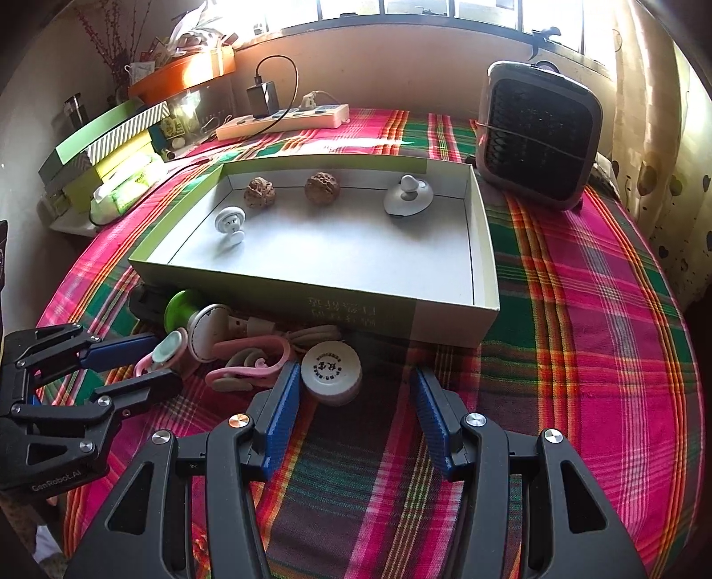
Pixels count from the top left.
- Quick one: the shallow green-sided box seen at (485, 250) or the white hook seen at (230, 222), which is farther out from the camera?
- That's the white hook.
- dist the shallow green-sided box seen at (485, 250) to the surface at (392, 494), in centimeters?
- I get 13.0 cm.
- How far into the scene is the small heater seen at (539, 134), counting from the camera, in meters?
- About 0.161 m from the camera.
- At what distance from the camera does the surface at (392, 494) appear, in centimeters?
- The depth is 9.5 cm.
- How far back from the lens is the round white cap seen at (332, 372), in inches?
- 4.5 in or so.
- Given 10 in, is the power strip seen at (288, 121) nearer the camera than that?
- No
